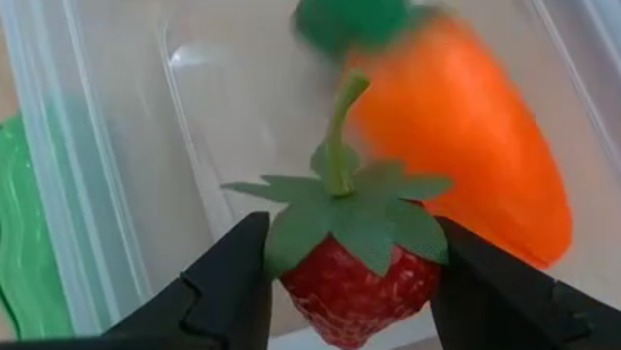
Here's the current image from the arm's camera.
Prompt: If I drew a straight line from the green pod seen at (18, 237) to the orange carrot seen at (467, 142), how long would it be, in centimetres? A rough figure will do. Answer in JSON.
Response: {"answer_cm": 11}

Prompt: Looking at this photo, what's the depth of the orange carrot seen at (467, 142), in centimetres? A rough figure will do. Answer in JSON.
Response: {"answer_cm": 12}

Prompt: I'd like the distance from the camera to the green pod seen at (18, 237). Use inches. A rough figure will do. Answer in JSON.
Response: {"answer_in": 5}

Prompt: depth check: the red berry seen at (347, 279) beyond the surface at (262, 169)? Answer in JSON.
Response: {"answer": false}

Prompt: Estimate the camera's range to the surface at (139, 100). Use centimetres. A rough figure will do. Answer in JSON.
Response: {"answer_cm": 16}

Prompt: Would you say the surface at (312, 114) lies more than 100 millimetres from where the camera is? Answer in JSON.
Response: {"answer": true}

